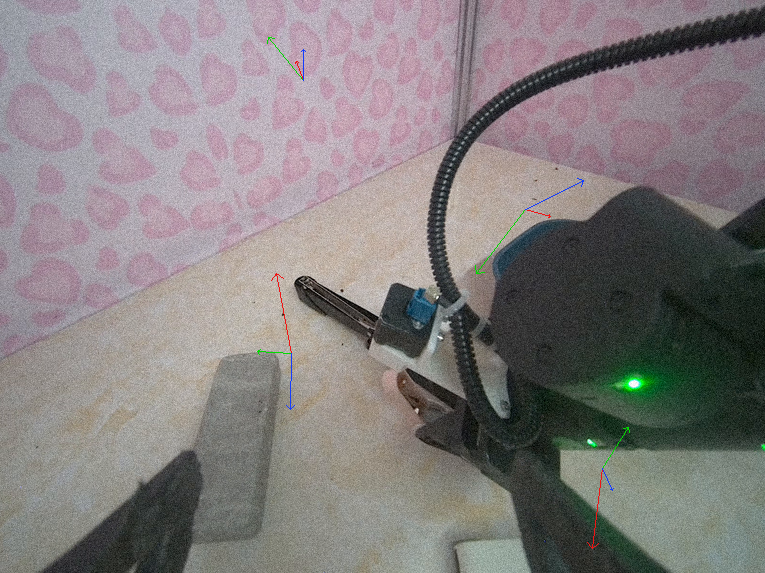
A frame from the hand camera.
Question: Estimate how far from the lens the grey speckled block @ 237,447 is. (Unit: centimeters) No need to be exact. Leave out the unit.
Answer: 29

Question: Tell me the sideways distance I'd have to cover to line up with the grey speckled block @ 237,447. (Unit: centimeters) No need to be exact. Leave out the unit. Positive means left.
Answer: 10

